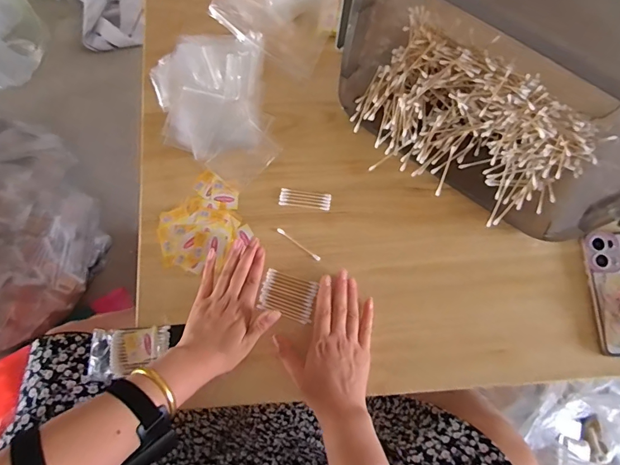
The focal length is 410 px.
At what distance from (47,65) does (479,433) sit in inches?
57.23

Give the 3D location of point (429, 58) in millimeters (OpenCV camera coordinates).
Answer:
(169, -248, 581)

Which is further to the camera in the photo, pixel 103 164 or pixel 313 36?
pixel 103 164

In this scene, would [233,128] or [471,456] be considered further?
[233,128]

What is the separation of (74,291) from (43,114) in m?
0.592

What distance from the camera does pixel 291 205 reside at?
1.916 ft

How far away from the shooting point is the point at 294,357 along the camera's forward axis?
512mm

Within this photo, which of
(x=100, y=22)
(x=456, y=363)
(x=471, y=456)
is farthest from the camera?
(x=100, y=22)

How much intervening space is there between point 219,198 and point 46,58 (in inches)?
41.10

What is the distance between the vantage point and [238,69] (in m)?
0.604

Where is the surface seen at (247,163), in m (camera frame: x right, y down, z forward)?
(-0.092, -0.102, 0.599)

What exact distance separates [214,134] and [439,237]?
358 mm

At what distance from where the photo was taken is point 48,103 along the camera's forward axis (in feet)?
4.049

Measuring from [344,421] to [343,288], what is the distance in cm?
16.1

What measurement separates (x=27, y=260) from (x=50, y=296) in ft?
0.333

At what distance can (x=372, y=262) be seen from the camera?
565mm

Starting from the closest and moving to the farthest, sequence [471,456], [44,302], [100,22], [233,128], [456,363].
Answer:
[471,456] < [456,363] < [233,128] < [44,302] < [100,22]

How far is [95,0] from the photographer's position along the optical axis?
126.8 centimetres

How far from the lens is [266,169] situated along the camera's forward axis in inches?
23.52

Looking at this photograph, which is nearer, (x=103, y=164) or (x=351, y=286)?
(x=351, y=286)

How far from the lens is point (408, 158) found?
583 millimetres

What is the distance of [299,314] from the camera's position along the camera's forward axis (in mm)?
549

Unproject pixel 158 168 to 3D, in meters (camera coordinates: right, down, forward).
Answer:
(-0.221, -0.094, 0.595)
